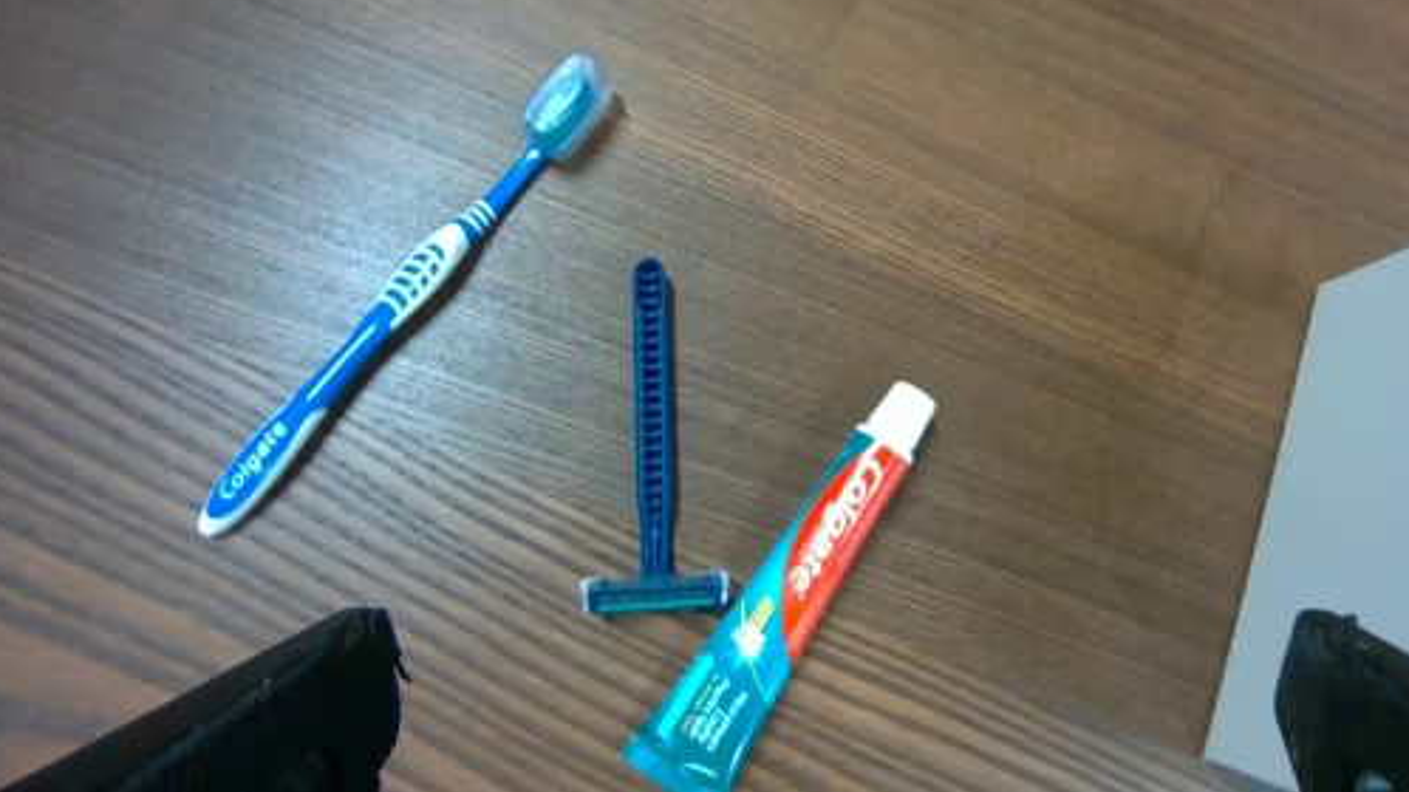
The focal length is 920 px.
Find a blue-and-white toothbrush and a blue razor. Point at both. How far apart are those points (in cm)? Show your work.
Blue-and-white toothbrush: pixel (570, 103), depth ~ 30.4 cm
Blue razor: pixel (663, 592), depth ~ 27.8 cm
Gap across the image ~ 15.9 cm
Depth gap = 30.4 - 27.8 = 2.6 cm
Straight-line distance = sqrt(gap across the image**2 + depth gap**2) = sqrt(15.9**2 + 2.6**2) = 16.1 cm
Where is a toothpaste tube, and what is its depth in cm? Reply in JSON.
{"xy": [688, 748], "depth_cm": 27.3}
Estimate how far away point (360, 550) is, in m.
0.279
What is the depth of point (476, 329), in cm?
30.1
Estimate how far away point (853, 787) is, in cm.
28.7
